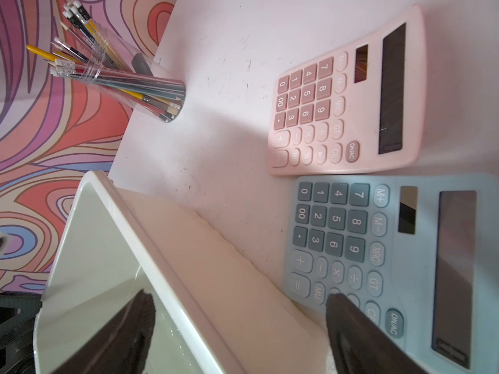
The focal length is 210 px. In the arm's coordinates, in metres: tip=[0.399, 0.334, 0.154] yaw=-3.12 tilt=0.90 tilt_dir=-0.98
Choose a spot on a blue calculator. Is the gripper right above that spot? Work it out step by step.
Blue calculator: at (408, 252)
Where the gripper would land: (320, 275)
Error right in the picture ≈ 0.067 m
Error up in the picture ≈ 0.021 m
Picture right, in the arm's axes = (cos(yaw), sin(yaw)) = (cos(-3.12), sin(-3.12)) = (-1.000, -0.022)
Picture up, in the arm's axes = (-sin(yaw), cos(yaw)) = (0.022, -1.000)
Move = error right * picture right + error up * picture up = 0.067 * (-1.000, -0.022) + 0.021 * (0.022, -1.000) = (-0.067, -0.022) m
New position = tip + move = (0.399, 0.334) + (-0.067, -0.022) = (0.332, 0.312) m
Length of the move = sqrt((-0.067)^2 + (-0.022)^2) = 0.071 m
Lined up (within 0.02 m)? 0.071 >= 0.02, so no
